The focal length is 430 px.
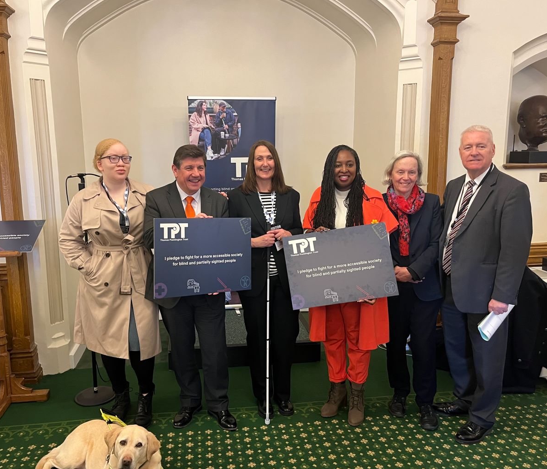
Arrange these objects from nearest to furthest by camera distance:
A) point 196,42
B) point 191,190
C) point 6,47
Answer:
1. point 191,190
2. point 6,47
3. point 196,42

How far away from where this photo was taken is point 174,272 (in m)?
2.30

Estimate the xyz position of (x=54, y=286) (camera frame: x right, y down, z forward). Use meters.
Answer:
(-1.73, 0.41, 3.38)

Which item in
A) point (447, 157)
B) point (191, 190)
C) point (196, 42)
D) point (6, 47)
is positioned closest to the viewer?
point (191, 190)

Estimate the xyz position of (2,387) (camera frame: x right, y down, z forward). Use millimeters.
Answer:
(-1825, 1032, 2888)

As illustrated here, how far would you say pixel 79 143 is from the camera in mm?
4008

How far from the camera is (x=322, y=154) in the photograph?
4.67 metres

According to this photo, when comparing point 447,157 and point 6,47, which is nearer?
point 6,47

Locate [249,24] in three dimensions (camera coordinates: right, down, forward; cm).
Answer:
(-24, -212, 432)

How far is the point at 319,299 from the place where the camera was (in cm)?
237

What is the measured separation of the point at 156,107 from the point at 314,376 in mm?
2984

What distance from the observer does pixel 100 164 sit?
7.90 ft

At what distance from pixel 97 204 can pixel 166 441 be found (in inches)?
56.4

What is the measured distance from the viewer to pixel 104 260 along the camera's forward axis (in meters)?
2.43

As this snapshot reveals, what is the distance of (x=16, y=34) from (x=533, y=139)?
4.46 metres

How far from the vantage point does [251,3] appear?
14.0ft

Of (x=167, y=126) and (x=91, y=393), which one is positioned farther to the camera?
(x=167, y=126)

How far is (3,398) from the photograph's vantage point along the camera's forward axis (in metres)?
2.86

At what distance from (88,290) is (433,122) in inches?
115

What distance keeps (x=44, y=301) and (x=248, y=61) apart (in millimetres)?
2957

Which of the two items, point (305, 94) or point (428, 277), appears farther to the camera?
point (305, 94)

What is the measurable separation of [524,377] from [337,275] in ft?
5.76

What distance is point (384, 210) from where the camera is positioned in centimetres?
246
